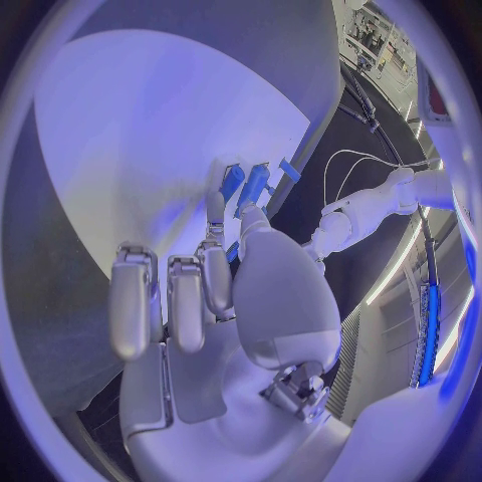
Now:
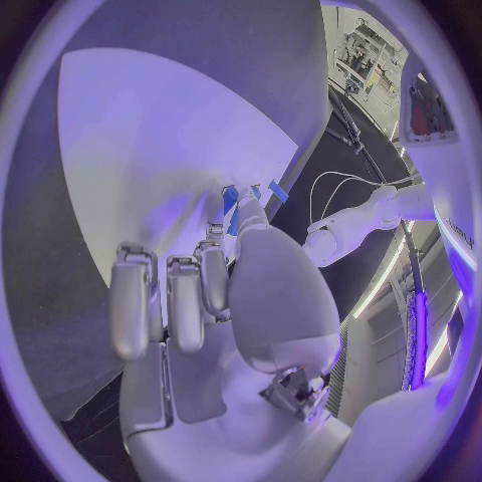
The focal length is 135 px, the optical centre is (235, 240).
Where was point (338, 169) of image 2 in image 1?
[353, 147]
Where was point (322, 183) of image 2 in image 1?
[337, 161]
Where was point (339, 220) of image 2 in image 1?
[355, 202]
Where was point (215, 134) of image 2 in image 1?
[211, 108]
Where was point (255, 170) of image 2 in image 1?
[263, 147]
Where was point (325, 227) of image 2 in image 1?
[340, 209]
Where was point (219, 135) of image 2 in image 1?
[216, 108]
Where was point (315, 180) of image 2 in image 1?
[330, 158]
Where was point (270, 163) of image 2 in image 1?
[280, 139]
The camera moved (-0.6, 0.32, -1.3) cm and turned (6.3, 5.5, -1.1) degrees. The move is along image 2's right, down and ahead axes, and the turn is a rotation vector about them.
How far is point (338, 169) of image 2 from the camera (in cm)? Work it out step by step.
In image 1: (353, 147)
Lens distortion: too large to triangulate
Depth by eye ≈ 55.3 cm
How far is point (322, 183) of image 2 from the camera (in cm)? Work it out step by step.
In image 1: (337, 161)
Lens distortion: too large to triangulate
Depth by eye ≈ 62.1 cm
